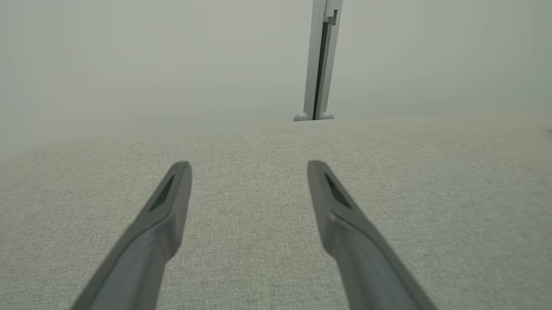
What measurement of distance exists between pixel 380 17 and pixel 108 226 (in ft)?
2.464

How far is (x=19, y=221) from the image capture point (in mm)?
268

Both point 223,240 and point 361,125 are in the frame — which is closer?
point 223,240

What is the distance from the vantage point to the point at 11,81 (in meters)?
0.648

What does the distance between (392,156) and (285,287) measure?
0.235 meters

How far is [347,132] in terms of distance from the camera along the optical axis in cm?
44.4

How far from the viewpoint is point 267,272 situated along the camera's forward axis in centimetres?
22.8

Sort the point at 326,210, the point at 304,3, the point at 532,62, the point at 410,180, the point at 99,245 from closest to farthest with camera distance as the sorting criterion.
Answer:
1. the point at 326,210
2. the point at 99,245
3. the point at 410,180
4. the point at 304,3
5. the point at 532,62

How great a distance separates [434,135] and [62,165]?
52.6cm

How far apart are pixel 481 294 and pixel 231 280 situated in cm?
18.7

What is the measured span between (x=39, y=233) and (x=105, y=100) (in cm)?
55.6

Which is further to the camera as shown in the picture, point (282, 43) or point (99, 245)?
point (282, 43)

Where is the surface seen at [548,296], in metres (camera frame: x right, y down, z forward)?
(0.205, 0.107, 0.222)

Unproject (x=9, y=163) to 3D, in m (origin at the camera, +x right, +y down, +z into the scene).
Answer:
(-0.380, 0.012, 0.381)

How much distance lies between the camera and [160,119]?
771 mm

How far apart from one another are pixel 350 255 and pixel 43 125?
2.990 feet

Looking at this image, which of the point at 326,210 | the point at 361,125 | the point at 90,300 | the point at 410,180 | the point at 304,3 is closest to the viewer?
the point at 90,300

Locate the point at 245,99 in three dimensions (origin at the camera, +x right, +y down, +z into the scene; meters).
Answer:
(-0.081, -0.151, 0.785)

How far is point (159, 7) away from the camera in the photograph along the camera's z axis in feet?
2.080

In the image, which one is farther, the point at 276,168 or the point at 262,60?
the point at 262,60

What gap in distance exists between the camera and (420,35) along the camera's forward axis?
2.528 feet

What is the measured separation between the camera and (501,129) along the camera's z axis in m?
0.484

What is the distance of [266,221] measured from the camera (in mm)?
272
